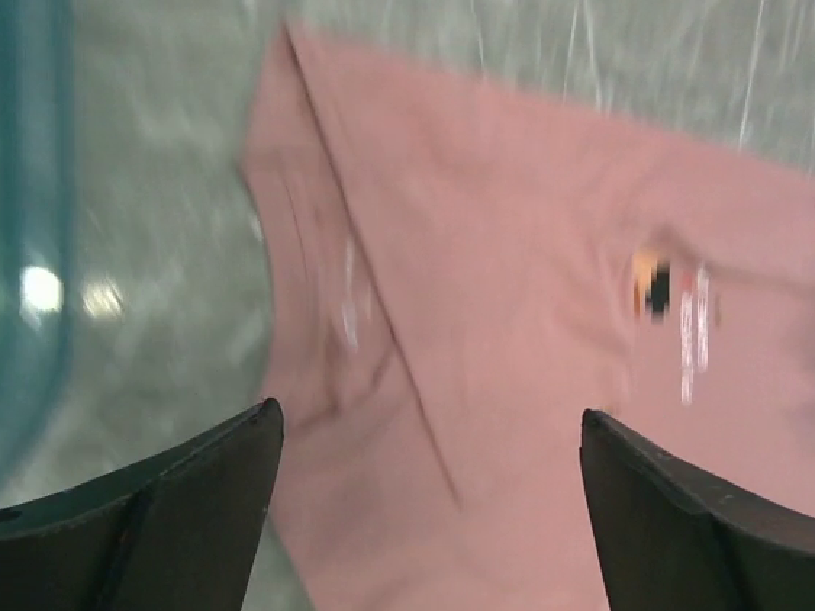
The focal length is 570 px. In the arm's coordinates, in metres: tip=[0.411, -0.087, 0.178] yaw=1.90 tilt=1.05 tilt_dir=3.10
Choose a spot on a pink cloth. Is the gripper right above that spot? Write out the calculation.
Pink cloth: at (456, 221)
Going straight down, the gripper lands at: (274, 401)
Offset right in the picture ~ 0.101 m
Offset up in the picture ~ 0.106 m
Picture right, in the arm's axes = (cos(yaw), sin(yaw)) = (cos(1.90), sin(1.90)) = (-0.323, 0.946)
Picture up, in the arm's axes = (-sin(yaw), cos(yaw)) = (-0.946, -0.323)
Move = offset right * picture right + offset up * picture up = 0.101 * (-0.323, 0.946) + 0.106 * (-0.946, -0.323) = (-0.133, 0.061) m
Target = tip + move = (0.411, -0.087) + (-0.133, 0.061) = (0.278, -0.026) m
Distance to move = sqrt((-0.133)**2 + 0.061**2) = 0.146 m
Lined up (within 0.02 m)? 0.146 >= 0.02, so no
